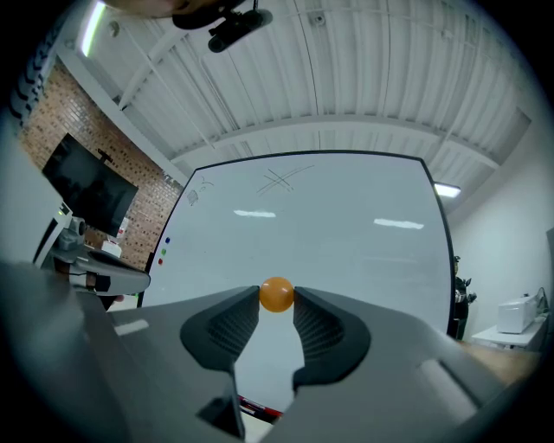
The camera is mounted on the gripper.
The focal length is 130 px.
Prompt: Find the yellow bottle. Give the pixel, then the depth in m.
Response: I can't find the yellow bottle in this picture.

